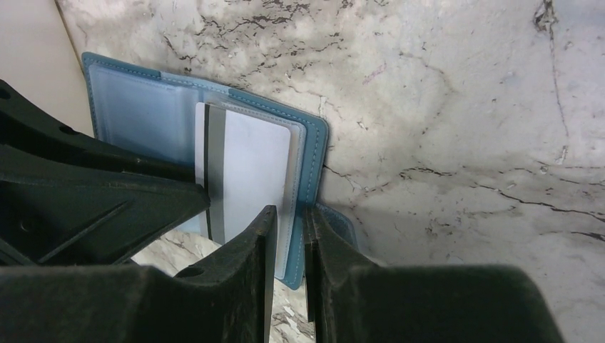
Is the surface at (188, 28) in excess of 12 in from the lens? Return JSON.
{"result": false}
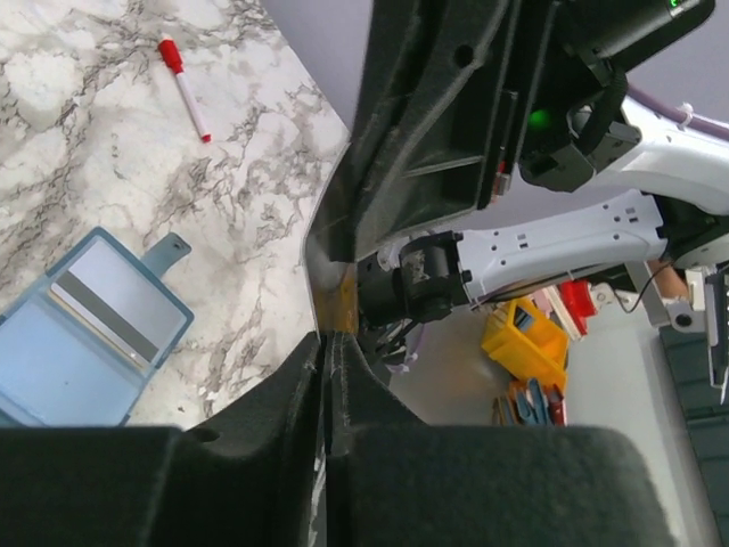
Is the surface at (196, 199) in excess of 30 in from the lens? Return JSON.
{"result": false}
